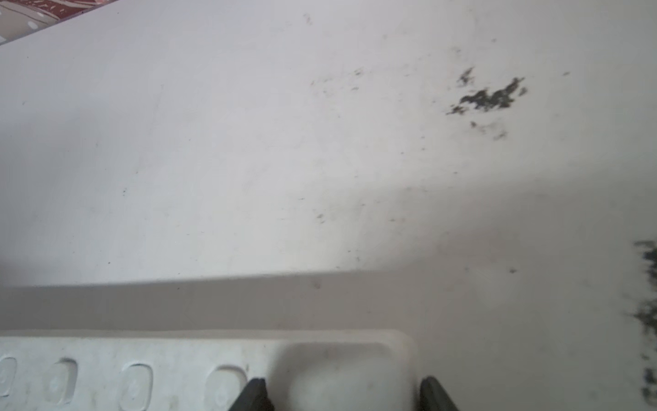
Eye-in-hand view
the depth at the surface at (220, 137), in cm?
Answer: 18.5 centimeters
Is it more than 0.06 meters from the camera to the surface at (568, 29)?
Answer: Yes
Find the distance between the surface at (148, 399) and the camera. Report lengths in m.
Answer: 0.110 meters
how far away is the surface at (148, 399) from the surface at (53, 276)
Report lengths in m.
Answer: 0.151 meters
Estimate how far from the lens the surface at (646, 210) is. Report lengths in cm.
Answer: 9.7 centimeters
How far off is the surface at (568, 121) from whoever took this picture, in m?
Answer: 0.114 meters
